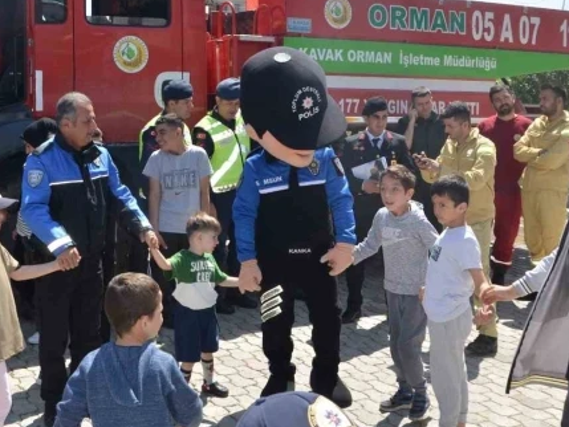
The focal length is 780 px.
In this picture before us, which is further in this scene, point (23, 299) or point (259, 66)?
point (23, 299)

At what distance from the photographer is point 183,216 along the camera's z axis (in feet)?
17.6

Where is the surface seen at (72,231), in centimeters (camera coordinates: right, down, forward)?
(-111, 9, 402)

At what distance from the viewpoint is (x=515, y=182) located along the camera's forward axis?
697 cm

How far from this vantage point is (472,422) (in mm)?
4481

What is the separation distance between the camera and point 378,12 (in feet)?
23.1

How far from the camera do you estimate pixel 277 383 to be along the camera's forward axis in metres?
4.19

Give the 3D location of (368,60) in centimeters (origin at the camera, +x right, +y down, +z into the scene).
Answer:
(74, -137, 707)

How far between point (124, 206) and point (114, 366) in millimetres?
1903

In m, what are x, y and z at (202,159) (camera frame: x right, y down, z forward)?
(-0.57, -0.37, 5.38)

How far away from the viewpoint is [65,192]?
13.1ft

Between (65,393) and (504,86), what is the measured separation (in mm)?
5370

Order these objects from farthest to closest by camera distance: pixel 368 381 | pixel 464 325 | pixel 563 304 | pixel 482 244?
pixel 482 244, pixel 368 381, pixel 464 325, pixel 563 304

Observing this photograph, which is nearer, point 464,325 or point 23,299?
point 464,325

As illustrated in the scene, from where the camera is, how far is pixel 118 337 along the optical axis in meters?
2.63

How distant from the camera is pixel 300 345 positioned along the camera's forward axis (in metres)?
5.66

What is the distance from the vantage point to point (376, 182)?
5850 mm

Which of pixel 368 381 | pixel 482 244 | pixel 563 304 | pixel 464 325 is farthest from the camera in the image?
pixel 482 244

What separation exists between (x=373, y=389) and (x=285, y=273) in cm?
125

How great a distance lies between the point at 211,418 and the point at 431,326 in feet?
4.43

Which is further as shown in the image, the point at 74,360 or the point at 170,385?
the point at 74,360

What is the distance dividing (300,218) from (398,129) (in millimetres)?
3530

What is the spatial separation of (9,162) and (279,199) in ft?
7.78
